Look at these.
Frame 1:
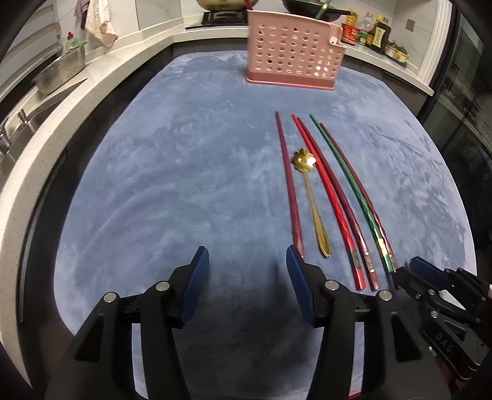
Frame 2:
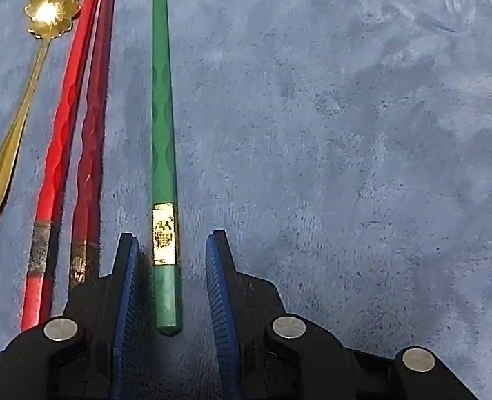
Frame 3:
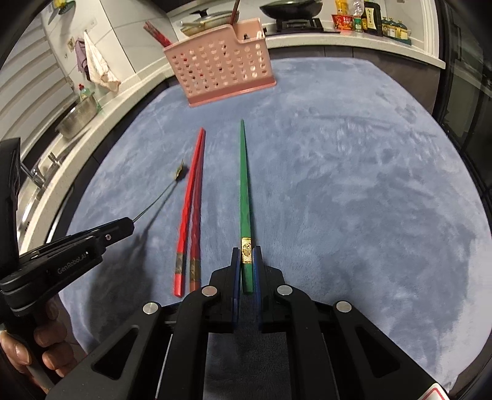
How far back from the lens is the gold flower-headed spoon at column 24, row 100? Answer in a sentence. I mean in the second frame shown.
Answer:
The depth is 16.0 cm.
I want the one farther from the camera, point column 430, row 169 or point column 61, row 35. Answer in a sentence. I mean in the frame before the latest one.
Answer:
Point column 61, row 35, it's more distant.
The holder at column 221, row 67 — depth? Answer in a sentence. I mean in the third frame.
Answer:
It's about 27.6 cm away.
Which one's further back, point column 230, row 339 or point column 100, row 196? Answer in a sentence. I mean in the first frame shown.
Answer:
Point column 100, row 196 sits farther back.
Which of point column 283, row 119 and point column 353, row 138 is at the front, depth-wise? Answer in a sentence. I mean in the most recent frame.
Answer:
Point column 353, row 138 is nearer.
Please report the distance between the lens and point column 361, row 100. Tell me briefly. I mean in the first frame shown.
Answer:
Estimated at 31.3 cm.
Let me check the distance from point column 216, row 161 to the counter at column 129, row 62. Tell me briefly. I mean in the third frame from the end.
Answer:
~40.3 cm
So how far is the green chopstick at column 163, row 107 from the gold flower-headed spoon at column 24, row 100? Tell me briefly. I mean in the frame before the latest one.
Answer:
Roughly 6.5 cm.
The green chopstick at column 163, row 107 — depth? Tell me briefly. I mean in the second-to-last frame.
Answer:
15.1 cm.
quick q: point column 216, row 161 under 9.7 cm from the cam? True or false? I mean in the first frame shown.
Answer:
False
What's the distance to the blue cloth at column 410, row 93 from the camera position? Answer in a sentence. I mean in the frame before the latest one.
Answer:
The camera is 15.1 cm from the blue cloth at column 410, row 93.
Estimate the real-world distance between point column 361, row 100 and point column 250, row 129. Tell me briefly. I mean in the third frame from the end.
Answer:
About 28.8 cm.
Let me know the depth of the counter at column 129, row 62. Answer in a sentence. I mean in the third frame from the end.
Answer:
The counter at column 129, row 62 sits about 30.4 cm away.
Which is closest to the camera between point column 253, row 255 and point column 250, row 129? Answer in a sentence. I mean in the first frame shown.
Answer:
That would be point column 253, row 255.
